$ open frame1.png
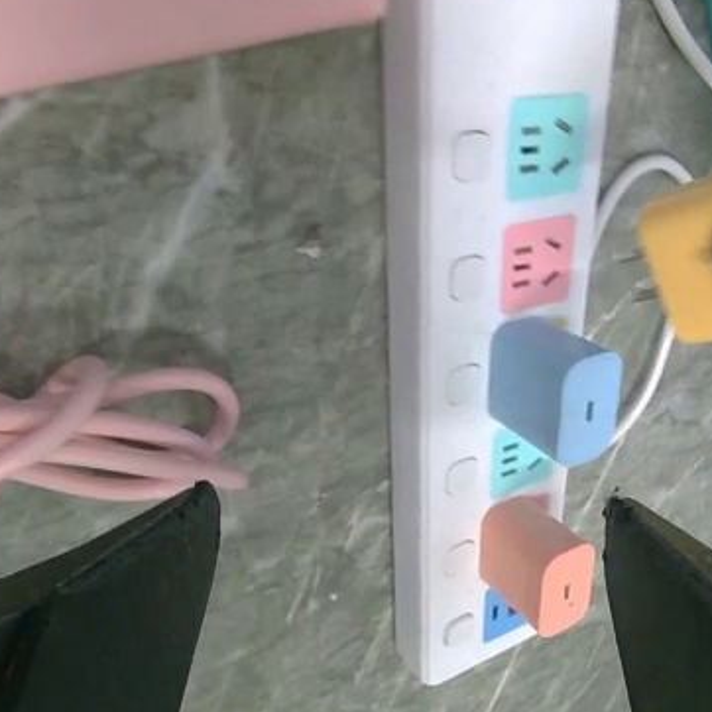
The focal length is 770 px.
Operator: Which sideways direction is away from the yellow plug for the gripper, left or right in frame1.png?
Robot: left
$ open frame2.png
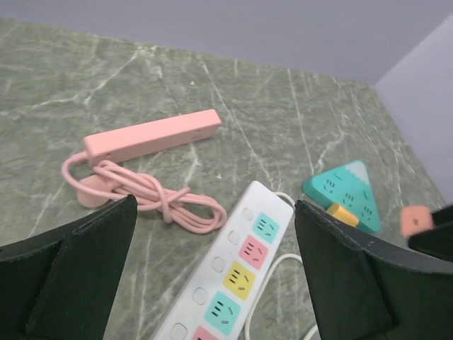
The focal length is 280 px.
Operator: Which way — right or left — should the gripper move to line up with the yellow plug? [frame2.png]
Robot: right
